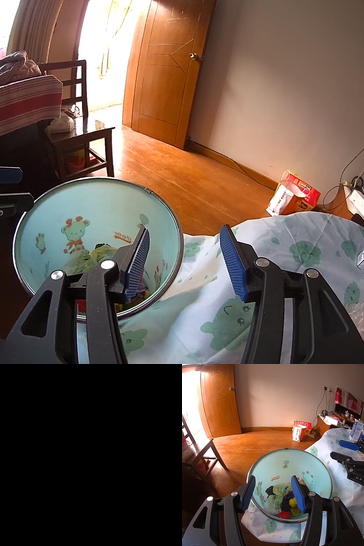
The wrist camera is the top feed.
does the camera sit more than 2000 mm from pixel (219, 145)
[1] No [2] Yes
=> 1
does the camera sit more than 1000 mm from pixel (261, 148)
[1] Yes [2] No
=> 1
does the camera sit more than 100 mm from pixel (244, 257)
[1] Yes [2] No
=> 2
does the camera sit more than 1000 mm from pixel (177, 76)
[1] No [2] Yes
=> 2
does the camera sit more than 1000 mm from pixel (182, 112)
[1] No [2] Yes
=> 2
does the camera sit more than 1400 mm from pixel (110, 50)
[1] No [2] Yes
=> 2
